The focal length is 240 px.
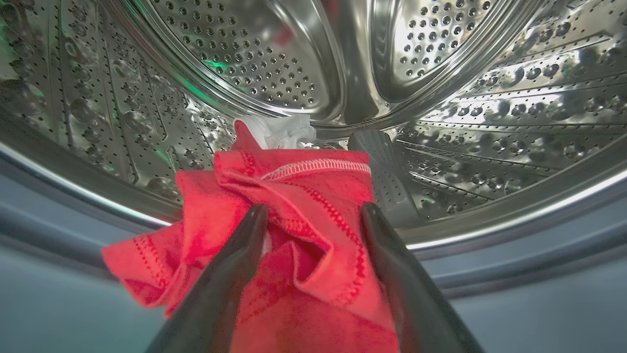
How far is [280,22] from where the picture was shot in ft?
0.98

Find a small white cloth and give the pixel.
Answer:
[278, 129]

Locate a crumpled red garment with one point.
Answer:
[294, 190]

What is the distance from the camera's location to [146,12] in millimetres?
275
